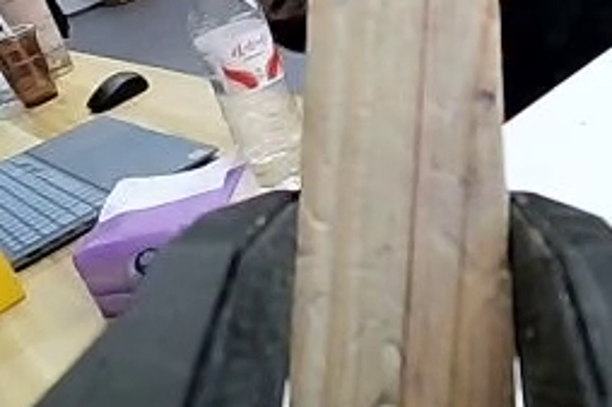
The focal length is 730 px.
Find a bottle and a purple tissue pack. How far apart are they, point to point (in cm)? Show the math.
Bottle: at (230, 32), depth ≈ 58.1 cm
Purple tissue pack: at (112, 256), depth ≈ 51.9 cm
Offset across the image ≈ 18.3 cm
Depth offset = 58.1 − 51.9 = 6.2 cm
Total distance = √(offset across the image² + depth offset²) = √(18.3² + 6.2²) = 19.3 cm
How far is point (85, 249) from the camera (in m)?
0.519
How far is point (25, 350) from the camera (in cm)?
53.6
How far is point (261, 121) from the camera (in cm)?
60.6
